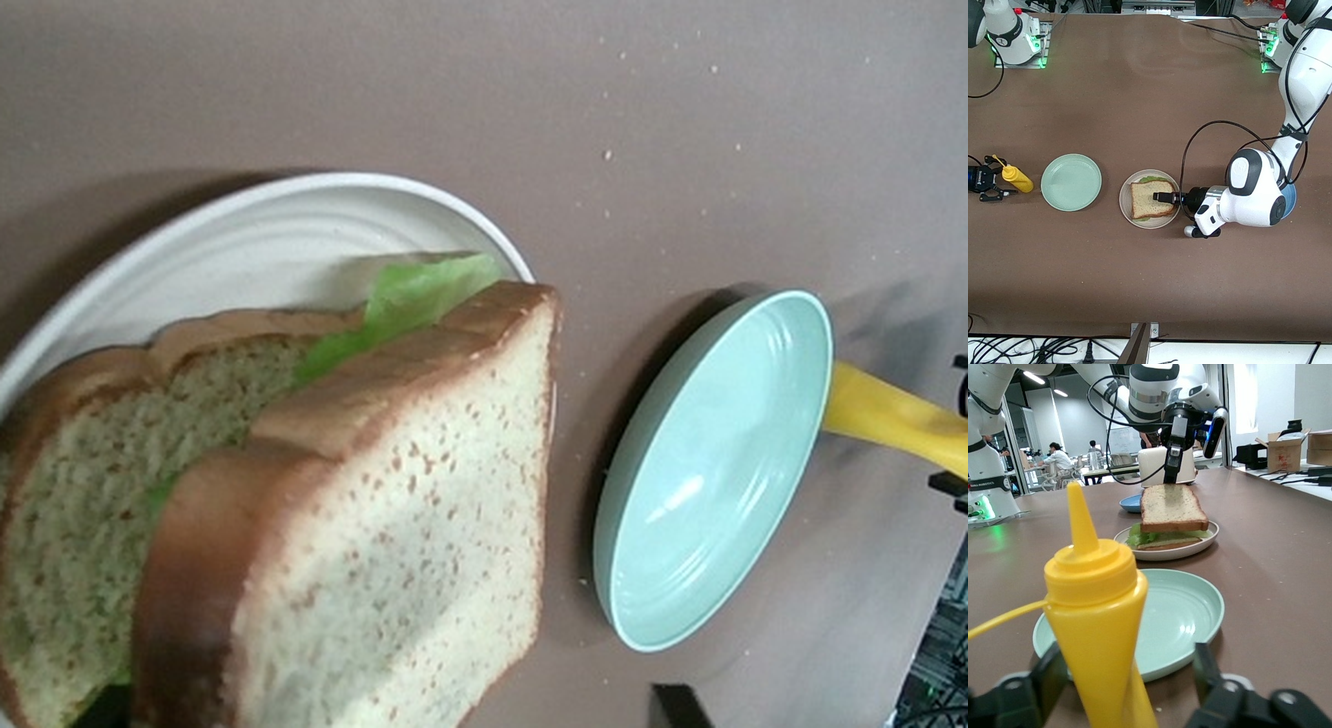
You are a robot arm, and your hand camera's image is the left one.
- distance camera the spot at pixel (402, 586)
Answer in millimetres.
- About 168 millimetres.
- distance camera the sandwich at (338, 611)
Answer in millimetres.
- About 148 millimetres.
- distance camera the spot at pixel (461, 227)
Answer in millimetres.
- About 250 millimetres.
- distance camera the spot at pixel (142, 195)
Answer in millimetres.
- About 197 millimetres.
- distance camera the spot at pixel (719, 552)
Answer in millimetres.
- About 514 millimetres.
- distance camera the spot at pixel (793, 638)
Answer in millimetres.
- About 775 millimetres.
